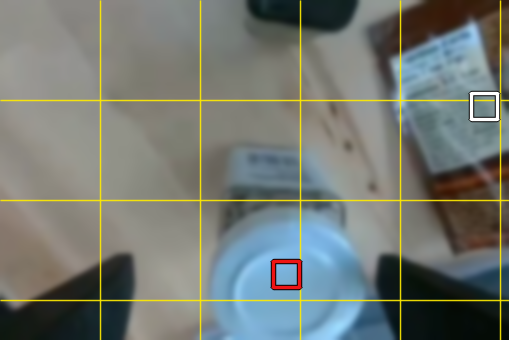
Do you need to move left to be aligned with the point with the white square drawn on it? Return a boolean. false
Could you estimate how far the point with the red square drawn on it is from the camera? 110 millimeters
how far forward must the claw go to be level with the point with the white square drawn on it 101 millimeters
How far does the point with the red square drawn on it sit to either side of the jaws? right: 8 millimeters
